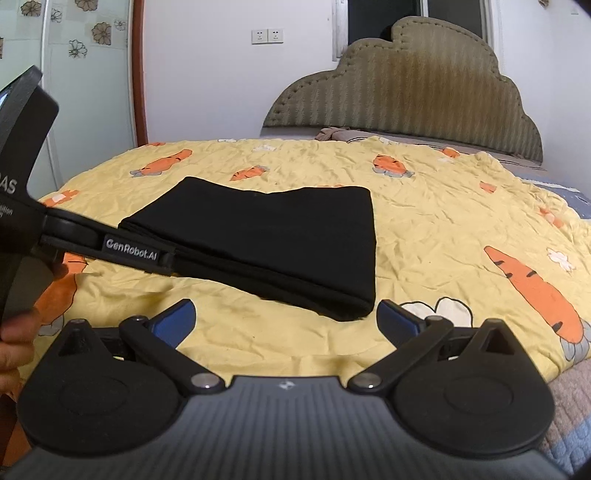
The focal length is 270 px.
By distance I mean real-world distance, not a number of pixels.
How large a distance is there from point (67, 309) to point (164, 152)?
2.262ft

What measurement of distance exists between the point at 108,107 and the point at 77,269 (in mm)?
1316

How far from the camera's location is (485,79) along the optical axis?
3.921ft

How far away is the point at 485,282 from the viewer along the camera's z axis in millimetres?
252

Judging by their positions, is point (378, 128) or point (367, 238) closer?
point (367, 238)

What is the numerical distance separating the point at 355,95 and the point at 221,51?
796 millimetres

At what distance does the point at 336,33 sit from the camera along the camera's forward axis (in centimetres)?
121.3

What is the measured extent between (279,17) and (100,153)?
47.29 inches

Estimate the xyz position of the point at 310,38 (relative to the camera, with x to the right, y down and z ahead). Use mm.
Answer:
(122, -1100, 1228)

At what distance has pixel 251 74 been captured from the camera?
4.336ft

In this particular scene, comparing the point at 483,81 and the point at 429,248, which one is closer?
the point at 429,248

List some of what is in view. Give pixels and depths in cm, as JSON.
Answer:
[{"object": "pants", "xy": [281, 244], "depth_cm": 29.3}]

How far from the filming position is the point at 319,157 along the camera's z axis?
68.6 centimetres

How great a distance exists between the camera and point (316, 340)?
7.94 inches

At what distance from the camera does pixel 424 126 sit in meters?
1.382

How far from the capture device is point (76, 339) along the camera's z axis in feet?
0.216

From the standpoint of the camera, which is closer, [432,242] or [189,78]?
[432,242]

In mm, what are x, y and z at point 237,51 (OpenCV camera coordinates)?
(-281, -1035, 1258)
